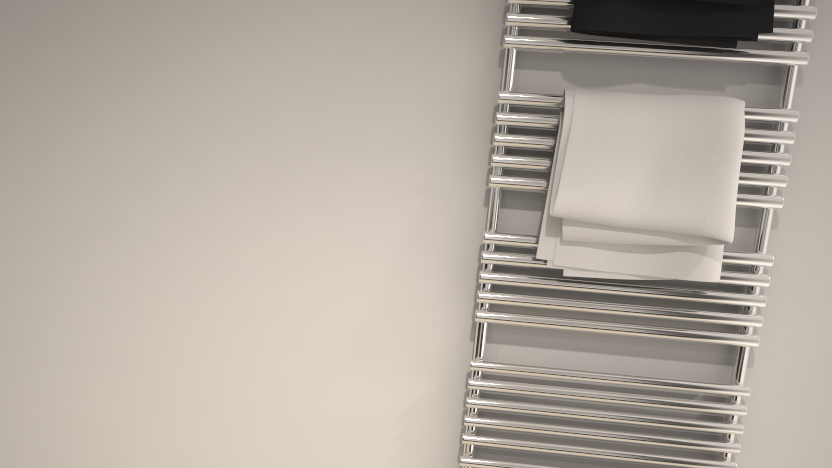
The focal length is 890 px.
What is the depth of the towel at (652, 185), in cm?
143.8
